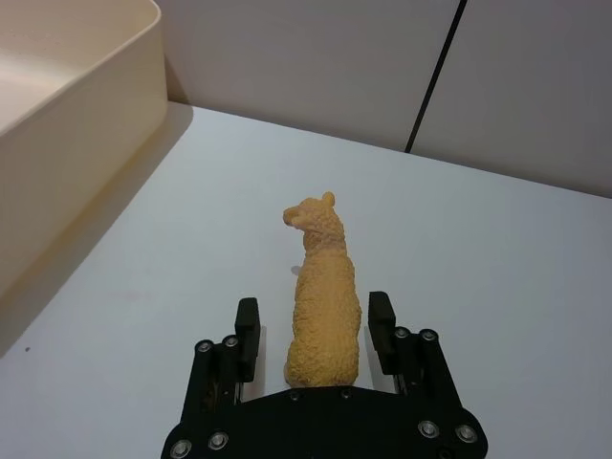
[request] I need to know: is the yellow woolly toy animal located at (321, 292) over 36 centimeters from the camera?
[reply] No.
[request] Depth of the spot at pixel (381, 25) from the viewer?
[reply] 24.8 centimeters.
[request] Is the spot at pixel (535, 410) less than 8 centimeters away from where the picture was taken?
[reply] No.
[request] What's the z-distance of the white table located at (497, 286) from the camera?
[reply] 22.4 centimeters.
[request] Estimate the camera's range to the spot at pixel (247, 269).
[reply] 21.4 centimeters.
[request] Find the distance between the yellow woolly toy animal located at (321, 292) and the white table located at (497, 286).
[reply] 12.8 centimeters.
